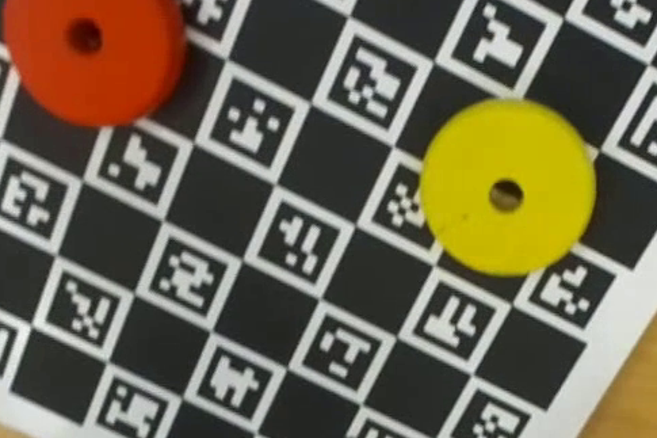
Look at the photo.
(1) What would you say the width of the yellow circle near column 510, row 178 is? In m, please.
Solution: 0.036
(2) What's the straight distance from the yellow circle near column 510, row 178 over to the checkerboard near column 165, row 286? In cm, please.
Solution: 8.6
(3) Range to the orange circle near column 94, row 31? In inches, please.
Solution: 8.2
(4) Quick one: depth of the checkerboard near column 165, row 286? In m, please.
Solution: 0.234
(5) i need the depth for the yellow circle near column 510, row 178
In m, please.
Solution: 0.207
